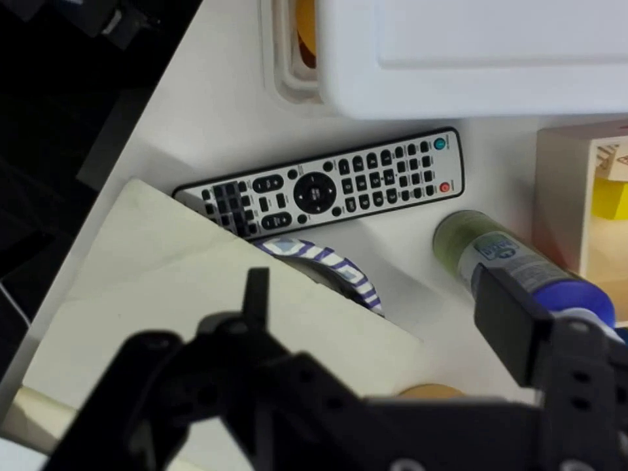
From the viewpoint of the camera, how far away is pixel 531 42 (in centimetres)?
25.1

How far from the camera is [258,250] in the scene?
0.33 metres

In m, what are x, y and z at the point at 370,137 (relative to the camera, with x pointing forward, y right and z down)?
(0.348, 0.040, -0.071)

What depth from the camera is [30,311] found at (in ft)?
3.54

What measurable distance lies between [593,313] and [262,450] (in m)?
0.20

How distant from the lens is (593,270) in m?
0.39

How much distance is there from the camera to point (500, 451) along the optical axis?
0.09 m

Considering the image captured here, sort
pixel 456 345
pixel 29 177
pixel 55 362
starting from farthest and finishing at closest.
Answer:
pixel 29 177 > pixel 456 345 > pixel 55 362

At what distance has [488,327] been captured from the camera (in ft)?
0.52

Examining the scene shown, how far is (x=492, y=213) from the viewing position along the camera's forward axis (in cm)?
37.9

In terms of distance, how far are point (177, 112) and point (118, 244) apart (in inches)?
3.90

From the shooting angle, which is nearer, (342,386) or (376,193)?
(342,386)

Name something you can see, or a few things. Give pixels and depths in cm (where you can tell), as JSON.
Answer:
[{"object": "green-and-purple spray bottle", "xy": [519, 264], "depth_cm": 28.2}, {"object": "white-lidded clear plastic box", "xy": [489, 62]}, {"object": "round red button", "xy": [445, 188], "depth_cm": 35.0}, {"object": "open cream paper folder", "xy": [174, 280], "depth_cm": 33.2}, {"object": "white tabletop", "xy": [220, 104], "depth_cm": 32.6}]

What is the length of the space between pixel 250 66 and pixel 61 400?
10.87 inches

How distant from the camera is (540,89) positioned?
0.25 m

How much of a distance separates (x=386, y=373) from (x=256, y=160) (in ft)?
0.59

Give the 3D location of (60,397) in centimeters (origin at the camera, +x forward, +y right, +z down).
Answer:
(34.1, -18.6, 11.9)

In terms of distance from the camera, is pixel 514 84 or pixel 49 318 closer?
pixel 514 84
